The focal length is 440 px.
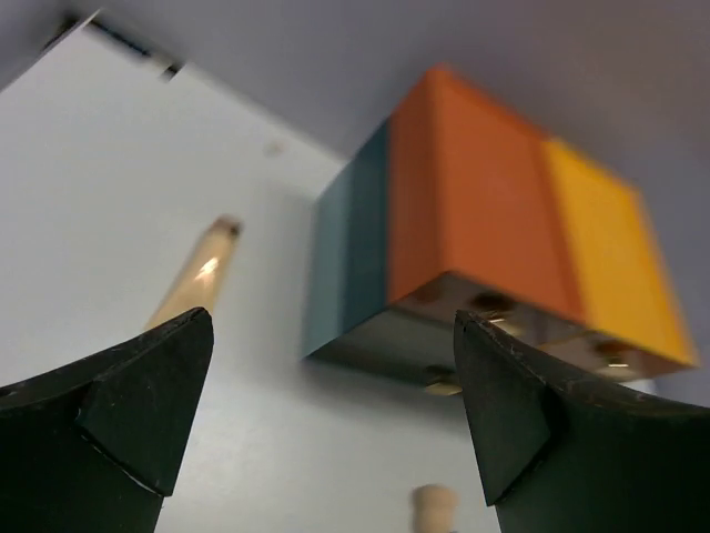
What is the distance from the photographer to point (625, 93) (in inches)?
19.86

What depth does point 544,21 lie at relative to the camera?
461 mm

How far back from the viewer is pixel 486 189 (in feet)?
1.24

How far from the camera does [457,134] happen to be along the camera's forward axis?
39.2cm

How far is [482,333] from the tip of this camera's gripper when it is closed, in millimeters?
52

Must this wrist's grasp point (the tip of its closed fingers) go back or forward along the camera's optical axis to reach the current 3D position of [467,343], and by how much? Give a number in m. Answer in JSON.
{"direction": "back", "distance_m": 0.018}

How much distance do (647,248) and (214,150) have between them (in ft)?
1.75

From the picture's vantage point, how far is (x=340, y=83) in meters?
0.56

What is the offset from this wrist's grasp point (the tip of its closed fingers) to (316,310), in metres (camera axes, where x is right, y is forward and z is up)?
(-0.027, 0.328, -0.027)

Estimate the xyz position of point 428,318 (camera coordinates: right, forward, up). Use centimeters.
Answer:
(6.9, 36.9, -4.0)

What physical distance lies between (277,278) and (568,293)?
11.98 inches

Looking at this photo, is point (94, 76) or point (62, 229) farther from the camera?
point (94, 76)

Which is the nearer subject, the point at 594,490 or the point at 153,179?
the point at 594,490

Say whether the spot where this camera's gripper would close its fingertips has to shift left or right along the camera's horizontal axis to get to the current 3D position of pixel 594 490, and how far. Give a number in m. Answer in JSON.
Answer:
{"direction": "right", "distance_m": 0.043}

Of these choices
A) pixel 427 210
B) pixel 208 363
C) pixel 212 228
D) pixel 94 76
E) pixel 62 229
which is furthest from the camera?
pixel 94 76

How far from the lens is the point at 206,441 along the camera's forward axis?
393mm

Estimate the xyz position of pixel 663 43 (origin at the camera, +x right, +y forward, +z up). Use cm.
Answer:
(33.7, 45.8, 24.0)

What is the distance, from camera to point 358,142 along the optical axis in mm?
628

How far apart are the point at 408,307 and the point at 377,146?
0.653 ft

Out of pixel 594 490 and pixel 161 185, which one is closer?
pixel 594 490

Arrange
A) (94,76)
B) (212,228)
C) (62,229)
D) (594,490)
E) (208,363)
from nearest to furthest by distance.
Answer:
(594,490)
(208,363)
(62,229)
(212,228)
(94,76)

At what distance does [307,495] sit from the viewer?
417mm

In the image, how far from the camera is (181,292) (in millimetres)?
428

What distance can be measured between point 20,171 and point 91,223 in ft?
0.26

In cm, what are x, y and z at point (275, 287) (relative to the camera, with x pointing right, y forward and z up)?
(-8.2, 50.2, -1.9)

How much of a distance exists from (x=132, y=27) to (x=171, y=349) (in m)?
0.59
